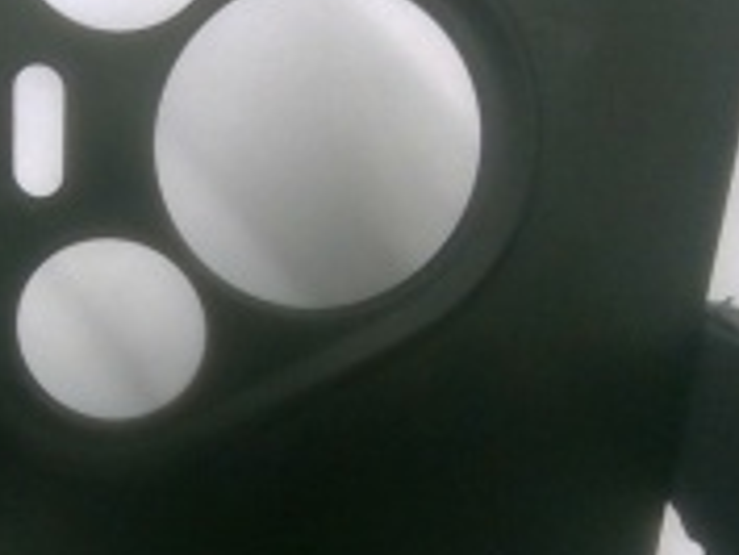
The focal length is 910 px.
Find the distance between pixel <553, 319> and the camera. Answer in centimetres. Leave out the unit.
8.3
Estimate depth: pixel <319, 394>. Answer in centimetres. Leave out the unit.
8.0
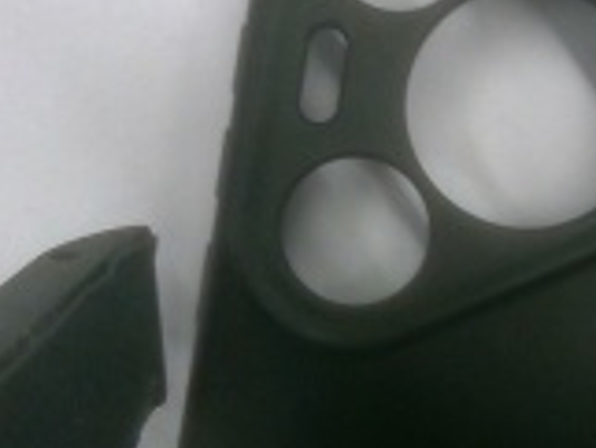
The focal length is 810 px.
Find the distance between the case at <534, 375> and the camera. Answer in centimetres. Leave out the unit.
9.7
Estimate depth: pixel <471, 394>. Answer in centimetres. Leave out the unit.
9.8
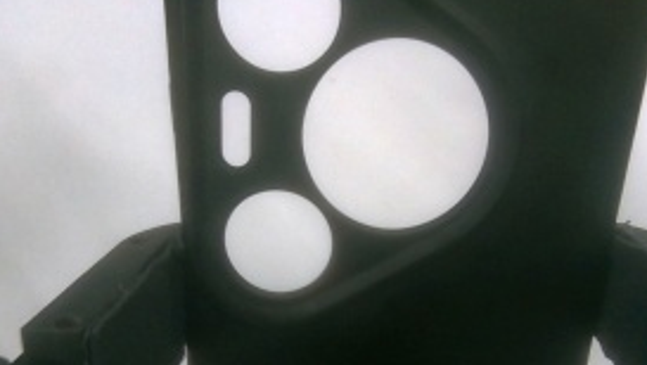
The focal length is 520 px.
Find the distance between pixel <5, 162> and the camera. Answer in centimetres. Leave out the unit.
27.4
Estimate depth: pixel <572, 22>. Answer in centimetres. Leave out the unit.
7.5
